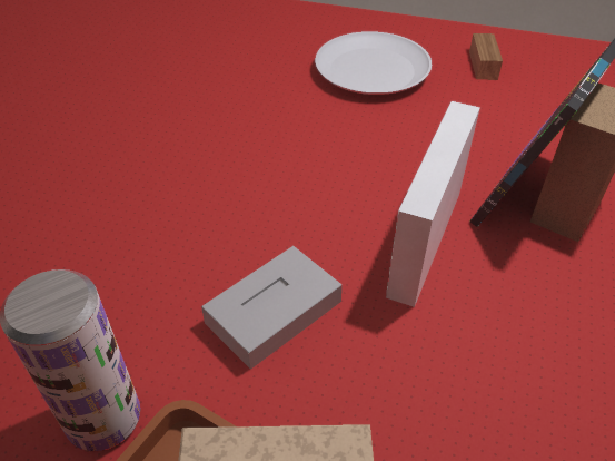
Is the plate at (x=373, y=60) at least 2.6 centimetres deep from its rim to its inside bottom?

no

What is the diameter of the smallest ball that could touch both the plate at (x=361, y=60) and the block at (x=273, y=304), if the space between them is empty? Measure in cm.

25.1

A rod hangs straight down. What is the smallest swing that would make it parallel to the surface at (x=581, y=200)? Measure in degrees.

0

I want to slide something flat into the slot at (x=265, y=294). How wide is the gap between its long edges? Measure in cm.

1.0

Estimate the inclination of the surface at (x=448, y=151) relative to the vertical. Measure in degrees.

90

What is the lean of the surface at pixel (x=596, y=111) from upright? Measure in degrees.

90

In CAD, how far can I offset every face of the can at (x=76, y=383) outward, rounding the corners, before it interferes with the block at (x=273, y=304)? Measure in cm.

7.6

